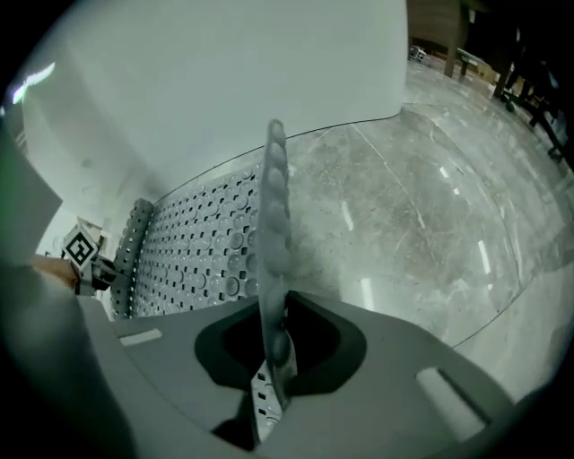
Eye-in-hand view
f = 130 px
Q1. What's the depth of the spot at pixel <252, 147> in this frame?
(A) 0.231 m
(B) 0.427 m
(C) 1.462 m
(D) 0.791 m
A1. A

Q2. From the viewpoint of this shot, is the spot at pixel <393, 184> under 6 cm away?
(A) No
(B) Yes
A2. A

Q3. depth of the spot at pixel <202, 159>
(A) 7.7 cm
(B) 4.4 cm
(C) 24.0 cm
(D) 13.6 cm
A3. C

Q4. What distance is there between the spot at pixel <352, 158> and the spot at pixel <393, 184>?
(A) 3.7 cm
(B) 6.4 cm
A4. B

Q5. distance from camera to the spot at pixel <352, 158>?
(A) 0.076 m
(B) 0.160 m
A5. B

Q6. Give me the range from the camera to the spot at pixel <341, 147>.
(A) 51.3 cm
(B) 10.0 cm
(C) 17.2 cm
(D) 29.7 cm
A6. C

